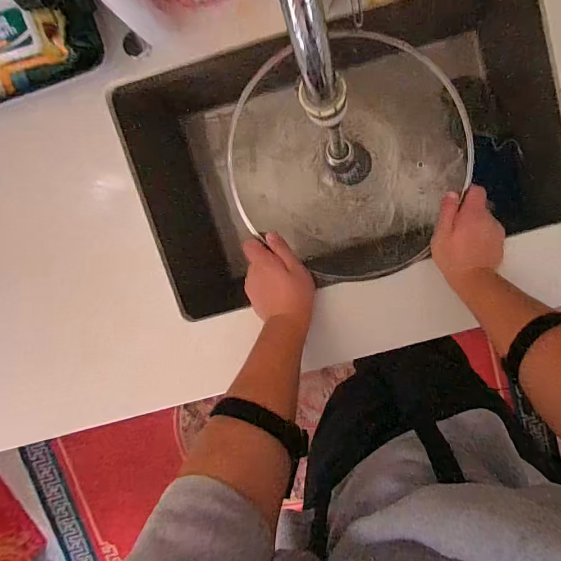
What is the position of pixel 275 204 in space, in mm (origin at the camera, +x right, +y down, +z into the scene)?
(0, -112, 563)

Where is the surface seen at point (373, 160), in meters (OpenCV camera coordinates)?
(0.135, -0.172, 0.528)

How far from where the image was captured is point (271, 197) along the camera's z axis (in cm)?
56.0

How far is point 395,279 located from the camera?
755 millimetres

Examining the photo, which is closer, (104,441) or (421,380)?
(421,380)

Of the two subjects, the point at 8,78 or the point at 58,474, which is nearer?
the point at 8,78

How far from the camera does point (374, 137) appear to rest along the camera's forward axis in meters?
0.518

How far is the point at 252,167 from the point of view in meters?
0.544

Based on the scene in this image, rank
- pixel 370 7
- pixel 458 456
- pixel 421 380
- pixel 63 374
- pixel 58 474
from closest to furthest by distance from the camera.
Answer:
pixel 370 7 < pixel 458 456 < pixel 421 380 < pixel 63 374 < pixel 58 474

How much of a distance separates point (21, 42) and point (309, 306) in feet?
1.573

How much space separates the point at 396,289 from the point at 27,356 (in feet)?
3.662

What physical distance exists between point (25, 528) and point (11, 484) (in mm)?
174

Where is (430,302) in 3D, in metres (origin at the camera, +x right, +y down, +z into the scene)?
(0.293, 0.039, 0.731)

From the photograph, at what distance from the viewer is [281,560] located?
0.375 m

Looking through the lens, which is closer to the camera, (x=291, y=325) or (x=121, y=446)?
(x=291, y=325)

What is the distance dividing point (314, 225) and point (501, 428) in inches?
14.50

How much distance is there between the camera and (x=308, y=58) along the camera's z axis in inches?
8.30

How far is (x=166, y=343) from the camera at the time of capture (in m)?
1.627

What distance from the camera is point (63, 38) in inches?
19.61

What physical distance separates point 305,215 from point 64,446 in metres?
1.555

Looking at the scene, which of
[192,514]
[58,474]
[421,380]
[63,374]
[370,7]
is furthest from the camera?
[58,474]

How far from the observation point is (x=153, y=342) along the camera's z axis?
161.3 cm

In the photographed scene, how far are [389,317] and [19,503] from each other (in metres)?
1.595
